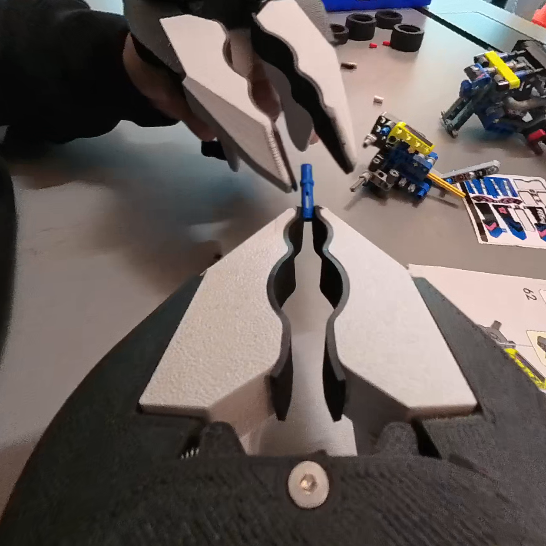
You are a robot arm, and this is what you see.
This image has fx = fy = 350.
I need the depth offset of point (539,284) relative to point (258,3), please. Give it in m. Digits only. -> 0.042
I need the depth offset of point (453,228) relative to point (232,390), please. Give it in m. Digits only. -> 0.169
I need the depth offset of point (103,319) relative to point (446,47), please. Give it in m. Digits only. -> -0.238
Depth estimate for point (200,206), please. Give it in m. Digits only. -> 0.255
